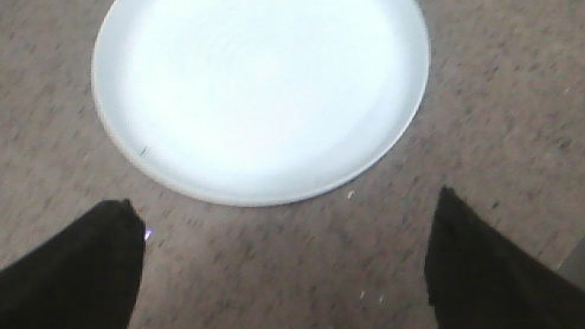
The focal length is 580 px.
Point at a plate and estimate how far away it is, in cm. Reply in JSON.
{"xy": [262, 56], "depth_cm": 33.6}
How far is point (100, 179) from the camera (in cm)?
31.2
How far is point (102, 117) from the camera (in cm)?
30.5
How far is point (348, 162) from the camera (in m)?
0.296
